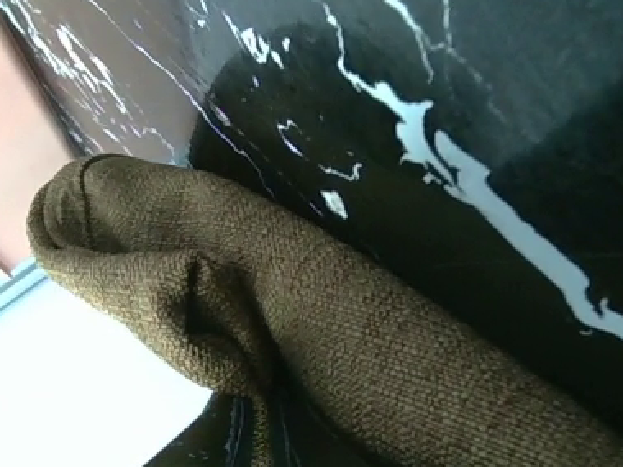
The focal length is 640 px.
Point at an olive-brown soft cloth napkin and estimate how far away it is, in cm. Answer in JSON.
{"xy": [228, 284], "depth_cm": 12.4}
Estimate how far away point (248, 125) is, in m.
0.125
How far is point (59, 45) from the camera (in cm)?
22.8
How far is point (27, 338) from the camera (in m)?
0.788
